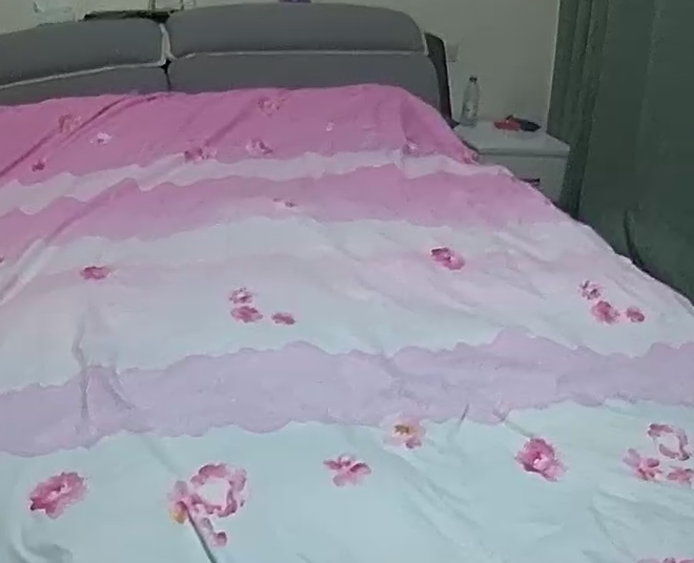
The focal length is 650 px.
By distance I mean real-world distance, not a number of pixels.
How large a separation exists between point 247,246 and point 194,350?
296 millimetres

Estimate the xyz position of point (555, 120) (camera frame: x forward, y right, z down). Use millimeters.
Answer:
(2513, 858, -687)

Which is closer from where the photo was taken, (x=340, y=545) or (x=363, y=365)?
(x=340, y=545)

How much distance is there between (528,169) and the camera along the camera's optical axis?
2.38 metres

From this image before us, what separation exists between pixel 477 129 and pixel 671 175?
2.704ft

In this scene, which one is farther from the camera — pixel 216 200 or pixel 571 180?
pixel 571 180

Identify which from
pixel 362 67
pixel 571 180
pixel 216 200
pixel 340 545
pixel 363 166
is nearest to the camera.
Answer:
pixel 340 545

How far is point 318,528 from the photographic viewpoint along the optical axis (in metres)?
0.59

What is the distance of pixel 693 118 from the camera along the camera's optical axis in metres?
1.76

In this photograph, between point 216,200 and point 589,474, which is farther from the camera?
point 216,200

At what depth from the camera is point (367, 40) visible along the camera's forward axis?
205.7 cm

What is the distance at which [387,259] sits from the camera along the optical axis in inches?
41.23

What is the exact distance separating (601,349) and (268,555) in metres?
0.59

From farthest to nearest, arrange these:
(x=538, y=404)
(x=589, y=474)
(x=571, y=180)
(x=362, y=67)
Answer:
(x=571, y=180) → (x=362, y=67) → (x=538, y=404) → (x=589, y=474)

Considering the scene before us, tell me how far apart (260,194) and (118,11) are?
1206mm

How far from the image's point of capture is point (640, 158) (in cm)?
196.6

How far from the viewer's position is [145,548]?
54.8 cm

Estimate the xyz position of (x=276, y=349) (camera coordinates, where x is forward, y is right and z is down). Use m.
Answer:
(0.810, -0.090, 0.086)

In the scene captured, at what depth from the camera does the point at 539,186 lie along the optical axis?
94.75 inches

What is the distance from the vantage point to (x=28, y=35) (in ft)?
5.79

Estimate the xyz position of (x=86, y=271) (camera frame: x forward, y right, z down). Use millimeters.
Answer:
(951, -402, -26)

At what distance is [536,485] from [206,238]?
2.194 feet

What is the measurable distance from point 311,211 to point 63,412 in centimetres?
62.2
